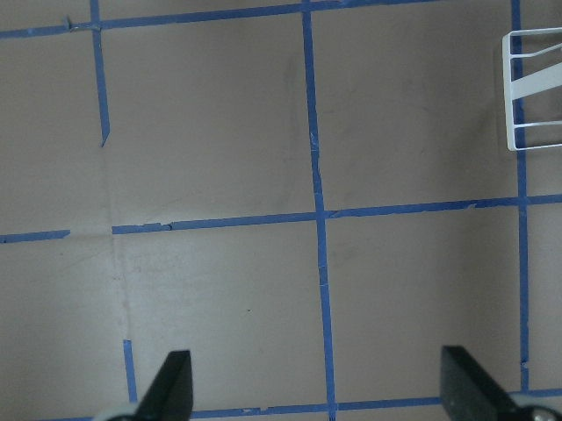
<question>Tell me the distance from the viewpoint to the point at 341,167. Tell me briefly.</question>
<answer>47.9 cm or so.</answer>
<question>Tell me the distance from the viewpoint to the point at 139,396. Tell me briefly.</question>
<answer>51.0 cm or so.</answer>
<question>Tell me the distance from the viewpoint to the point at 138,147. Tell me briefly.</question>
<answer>48.2 cm or so.</answer>
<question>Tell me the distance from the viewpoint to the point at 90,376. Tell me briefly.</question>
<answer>50.9 cm or so.</answer>
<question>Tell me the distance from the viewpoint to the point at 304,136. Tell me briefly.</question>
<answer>47.7 cm or so.</answer>
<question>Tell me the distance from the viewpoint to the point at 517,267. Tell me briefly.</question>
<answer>48.5 cm or so.</answer>
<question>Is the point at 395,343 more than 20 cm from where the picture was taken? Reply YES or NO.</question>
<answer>YES.</answer>
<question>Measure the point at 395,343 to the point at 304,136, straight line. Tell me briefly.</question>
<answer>About 27.3 cm, straight-line.</answer>
